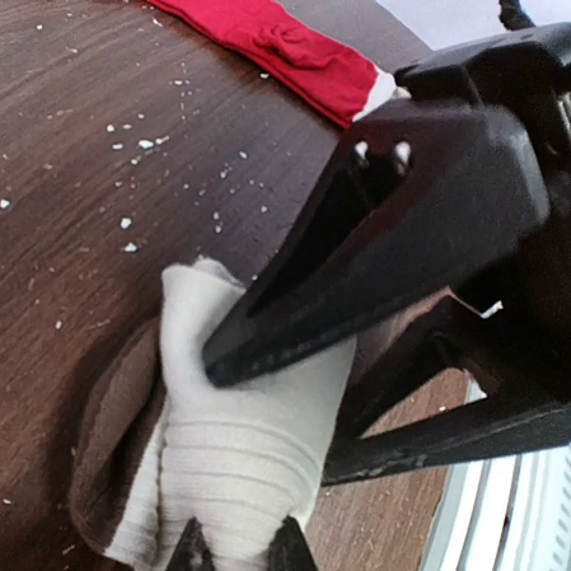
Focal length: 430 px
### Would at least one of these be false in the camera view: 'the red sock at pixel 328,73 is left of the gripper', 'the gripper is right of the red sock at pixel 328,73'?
yes

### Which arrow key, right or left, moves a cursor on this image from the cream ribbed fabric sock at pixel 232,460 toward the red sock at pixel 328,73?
right

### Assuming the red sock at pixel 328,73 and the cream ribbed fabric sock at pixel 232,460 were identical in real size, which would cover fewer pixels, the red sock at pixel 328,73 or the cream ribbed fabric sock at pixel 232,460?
the red sock

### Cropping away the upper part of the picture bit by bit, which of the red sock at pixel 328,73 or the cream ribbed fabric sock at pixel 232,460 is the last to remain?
the cream ribbed fabric sock

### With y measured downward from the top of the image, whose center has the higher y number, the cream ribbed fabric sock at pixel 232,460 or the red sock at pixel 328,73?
the cream ribbed fabric sock

